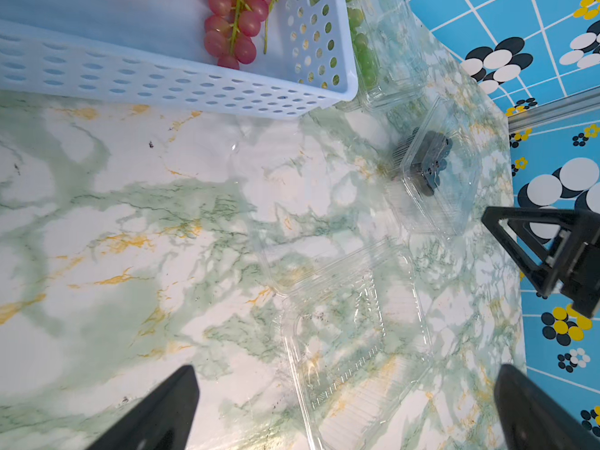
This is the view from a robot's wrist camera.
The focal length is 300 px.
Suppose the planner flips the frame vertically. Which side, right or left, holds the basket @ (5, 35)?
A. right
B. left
B. left
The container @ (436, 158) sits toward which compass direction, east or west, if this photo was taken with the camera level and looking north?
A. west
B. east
B. east
